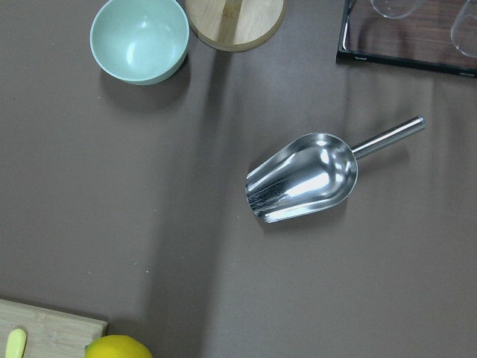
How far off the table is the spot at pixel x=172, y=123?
Around 0mm.
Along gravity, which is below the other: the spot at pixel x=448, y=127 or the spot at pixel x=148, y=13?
The spot at pixel x=448, y=127.
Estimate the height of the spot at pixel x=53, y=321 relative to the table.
Around 16mm.
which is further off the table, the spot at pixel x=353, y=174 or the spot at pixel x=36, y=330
The spot at pixel x=353, y=174.
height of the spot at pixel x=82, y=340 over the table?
Around 16mm.
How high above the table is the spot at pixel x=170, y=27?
Around 21mm.
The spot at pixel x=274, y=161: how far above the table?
Around 27mm.
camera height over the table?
Around 473mm.
